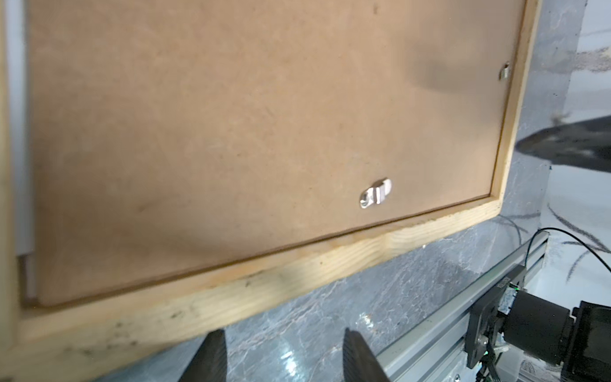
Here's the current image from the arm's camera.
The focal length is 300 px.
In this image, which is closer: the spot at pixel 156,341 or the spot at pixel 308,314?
the spot at pixel 156,341
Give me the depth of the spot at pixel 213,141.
84 millimeters
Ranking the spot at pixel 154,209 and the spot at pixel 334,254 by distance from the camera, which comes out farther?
the spot at pixel 334,254
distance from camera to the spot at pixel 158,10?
67 millimeters
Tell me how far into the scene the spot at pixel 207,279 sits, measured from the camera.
86 millimeters
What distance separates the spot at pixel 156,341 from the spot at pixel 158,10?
77 millimeters
